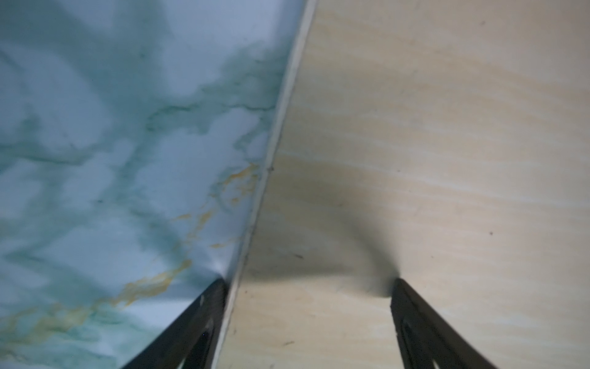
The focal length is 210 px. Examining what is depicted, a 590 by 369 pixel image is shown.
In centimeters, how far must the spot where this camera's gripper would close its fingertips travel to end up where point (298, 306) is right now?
0.9

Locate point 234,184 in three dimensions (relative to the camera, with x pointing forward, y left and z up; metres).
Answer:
(0.074, 0.025, -0.003)

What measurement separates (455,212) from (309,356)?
0.102 m

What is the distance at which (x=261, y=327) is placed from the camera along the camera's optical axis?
0.099 metres

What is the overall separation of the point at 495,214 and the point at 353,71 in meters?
0.085

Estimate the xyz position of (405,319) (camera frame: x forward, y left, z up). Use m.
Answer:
(0.083, -0.040, -0.055)

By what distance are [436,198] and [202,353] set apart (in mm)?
107

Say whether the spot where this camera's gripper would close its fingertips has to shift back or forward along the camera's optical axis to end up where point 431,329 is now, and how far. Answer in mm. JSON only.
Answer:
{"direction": "back", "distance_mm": 28}

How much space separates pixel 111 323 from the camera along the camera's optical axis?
90mm

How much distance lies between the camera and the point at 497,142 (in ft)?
0.254

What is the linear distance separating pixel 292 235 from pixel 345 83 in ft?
0.181

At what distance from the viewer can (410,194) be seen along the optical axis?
0.081m

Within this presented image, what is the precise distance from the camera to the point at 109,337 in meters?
0.093

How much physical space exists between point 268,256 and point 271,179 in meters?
0.032

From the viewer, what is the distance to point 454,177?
0.261 feet

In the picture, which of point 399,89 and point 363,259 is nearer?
point 399,89

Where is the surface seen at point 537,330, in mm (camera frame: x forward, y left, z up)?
(126, -141, -90)

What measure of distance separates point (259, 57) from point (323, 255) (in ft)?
0.238

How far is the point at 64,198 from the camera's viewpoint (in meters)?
0.068

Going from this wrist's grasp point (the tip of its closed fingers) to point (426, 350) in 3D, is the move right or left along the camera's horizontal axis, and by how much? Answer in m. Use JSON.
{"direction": "right", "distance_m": 0.041}

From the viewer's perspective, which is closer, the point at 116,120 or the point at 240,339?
the point at 116,120

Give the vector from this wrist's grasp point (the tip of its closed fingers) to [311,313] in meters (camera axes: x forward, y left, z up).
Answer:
(0.004, -0.003, -0.012)

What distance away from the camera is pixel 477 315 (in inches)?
4.45

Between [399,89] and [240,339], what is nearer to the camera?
[399,89]

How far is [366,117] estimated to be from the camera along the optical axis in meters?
0.070
